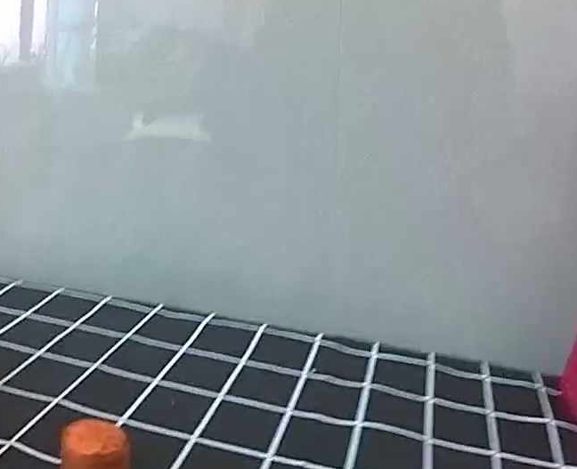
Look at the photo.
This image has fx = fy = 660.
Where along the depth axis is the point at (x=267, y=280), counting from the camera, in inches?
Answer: 19.6 in
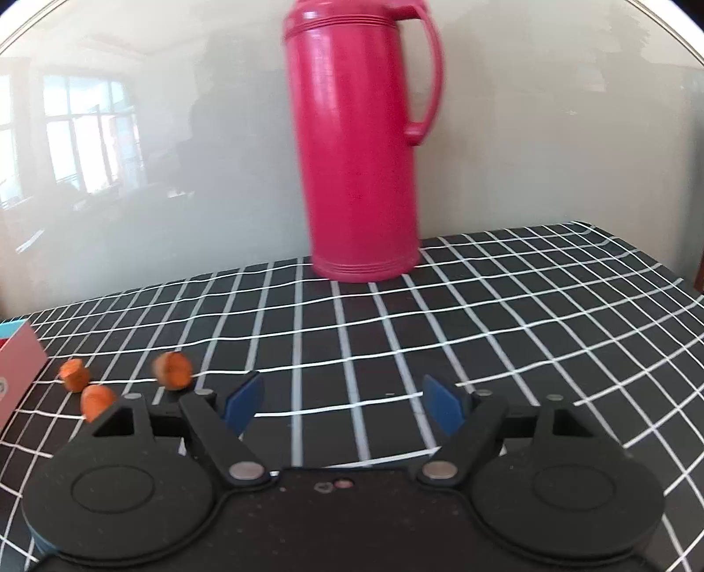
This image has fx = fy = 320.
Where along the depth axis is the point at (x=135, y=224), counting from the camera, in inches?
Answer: 15.9 in
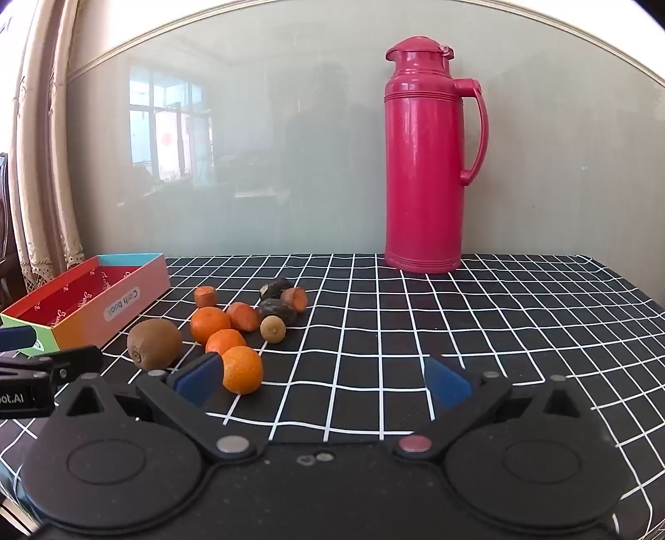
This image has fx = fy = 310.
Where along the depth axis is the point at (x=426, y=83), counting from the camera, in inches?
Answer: 14.4 in
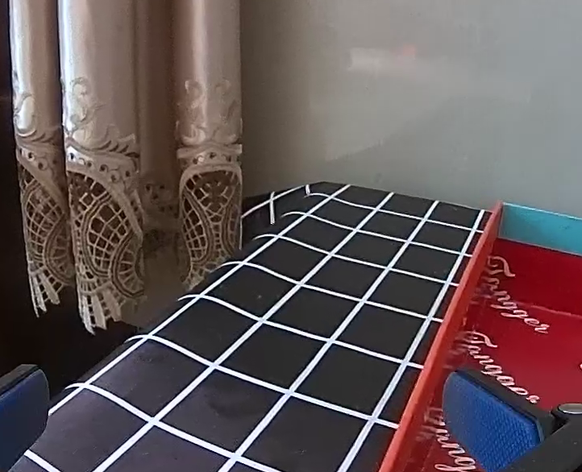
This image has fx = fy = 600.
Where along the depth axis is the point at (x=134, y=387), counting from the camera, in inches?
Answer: 9.9 in
